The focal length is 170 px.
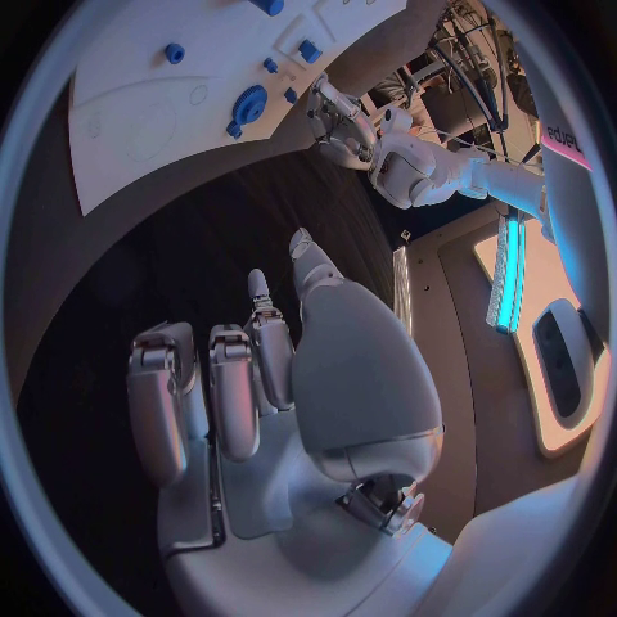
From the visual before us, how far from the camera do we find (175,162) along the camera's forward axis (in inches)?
7.11

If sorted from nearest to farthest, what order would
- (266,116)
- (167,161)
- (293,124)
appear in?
(167,161), (266,116), (293,124)

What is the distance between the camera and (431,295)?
179.4 centimetres

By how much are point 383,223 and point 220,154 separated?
2922 mm

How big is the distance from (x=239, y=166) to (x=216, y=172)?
8.6 centimetres

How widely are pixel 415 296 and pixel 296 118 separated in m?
2.164

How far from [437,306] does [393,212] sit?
1.524m

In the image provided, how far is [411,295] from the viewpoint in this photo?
1.996 m

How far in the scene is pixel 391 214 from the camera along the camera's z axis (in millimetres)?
2517

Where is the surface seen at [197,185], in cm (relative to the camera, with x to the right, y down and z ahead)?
(-21.4, -19.8, 27.6)

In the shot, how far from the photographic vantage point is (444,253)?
2.018 m

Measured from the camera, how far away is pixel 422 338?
1.567 metres

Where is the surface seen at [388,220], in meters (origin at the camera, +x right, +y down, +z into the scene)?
(1.425, -1.182, 2.565)

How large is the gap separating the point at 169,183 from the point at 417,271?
271.9cm

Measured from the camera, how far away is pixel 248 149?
1.086 ft

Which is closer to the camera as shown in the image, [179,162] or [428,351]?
[179,162]

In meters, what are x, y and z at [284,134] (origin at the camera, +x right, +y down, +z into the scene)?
(-0.054, -0.395, 0.396)

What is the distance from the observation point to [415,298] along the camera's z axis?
191.9 cm

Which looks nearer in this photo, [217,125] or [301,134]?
[217,125]

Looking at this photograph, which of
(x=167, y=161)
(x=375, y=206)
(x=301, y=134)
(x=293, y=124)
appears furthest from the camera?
(x=375, y=206)

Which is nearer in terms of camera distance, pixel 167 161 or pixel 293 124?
pixel 167 161

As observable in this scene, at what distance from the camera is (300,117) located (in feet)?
1.195

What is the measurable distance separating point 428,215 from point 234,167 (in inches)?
129.18
